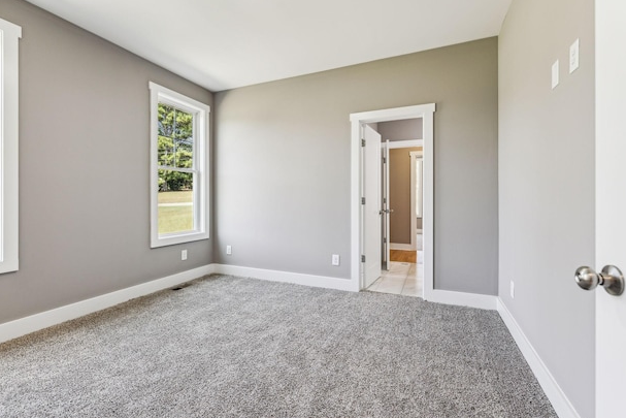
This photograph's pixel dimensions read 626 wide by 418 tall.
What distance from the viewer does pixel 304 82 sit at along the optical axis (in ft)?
12.4

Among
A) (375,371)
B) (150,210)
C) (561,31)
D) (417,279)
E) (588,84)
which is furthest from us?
(417,279)

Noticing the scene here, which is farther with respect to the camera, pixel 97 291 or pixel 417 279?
pixel 417 279

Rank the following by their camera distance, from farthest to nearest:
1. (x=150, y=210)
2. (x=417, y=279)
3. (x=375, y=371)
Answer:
1. (x=417, y=279)
2. (x=150, y=210)
3. (x=375, y=371)

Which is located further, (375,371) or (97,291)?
(97,291)

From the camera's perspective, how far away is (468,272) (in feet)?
9.96

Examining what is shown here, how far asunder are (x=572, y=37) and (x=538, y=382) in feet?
5.87

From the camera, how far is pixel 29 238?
2419 millimetres

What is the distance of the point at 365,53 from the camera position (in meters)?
3.24

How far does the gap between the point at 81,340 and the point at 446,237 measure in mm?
3231

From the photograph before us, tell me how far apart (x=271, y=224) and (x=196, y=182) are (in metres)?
1.21

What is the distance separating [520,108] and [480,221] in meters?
1.15

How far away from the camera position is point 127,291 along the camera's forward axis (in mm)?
3182

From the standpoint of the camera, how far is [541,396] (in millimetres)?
1671

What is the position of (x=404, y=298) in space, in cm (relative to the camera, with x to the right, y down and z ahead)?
(96, 94, 327)

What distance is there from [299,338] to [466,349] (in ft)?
3.89

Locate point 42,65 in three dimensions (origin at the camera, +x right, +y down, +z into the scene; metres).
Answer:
(-2.18, -1.16, 2.48)

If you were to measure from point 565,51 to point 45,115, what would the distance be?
3.52 meters

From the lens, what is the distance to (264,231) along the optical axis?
4.04 m

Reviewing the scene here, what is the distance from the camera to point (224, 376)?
1.86 metres

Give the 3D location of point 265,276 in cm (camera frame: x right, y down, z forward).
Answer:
(-61, 86, 402)

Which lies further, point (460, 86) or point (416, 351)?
point (460, 86)

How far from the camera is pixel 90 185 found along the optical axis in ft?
9.33
